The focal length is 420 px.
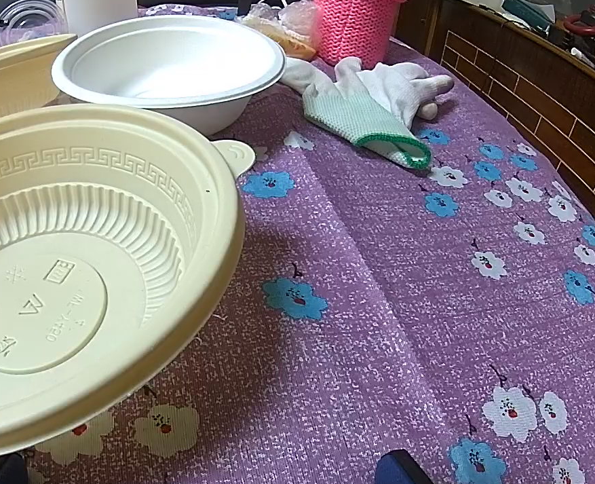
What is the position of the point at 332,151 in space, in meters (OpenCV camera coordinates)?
(0.022, -0.053, 0.240)

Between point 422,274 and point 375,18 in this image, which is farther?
point 375,18

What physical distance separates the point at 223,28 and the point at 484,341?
0.785 ft

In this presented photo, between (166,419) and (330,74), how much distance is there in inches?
12.70

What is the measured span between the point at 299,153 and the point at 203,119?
0.186ft

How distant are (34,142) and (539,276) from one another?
24.4cm

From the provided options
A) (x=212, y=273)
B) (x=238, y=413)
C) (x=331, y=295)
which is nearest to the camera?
(x=212, y=273)

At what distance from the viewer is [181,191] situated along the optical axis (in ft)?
0.45

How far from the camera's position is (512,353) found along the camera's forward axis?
0.501 ft

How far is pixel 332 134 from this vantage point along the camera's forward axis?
25.6 cm

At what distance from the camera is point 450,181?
0.24 metres

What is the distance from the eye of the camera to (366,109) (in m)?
0.26

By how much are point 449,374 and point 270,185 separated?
0.12 metres

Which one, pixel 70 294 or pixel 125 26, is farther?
pixel 125 26

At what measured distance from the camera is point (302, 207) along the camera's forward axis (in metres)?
0.19

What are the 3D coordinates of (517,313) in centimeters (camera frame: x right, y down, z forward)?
(10.3, 2.6, 17.1)

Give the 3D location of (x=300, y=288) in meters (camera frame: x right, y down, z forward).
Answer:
(0.001, 0.017, 0.156)

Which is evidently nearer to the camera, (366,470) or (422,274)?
(366,470)

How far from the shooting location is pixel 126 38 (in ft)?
0.80

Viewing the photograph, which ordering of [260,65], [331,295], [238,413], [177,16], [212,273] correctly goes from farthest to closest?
[177,16]
[260,65]
[331,295]
[238,413]
[212,273]

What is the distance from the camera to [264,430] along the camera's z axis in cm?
11.1

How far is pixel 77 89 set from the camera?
18.0 cm

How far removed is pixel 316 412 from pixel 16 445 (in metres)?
0.09
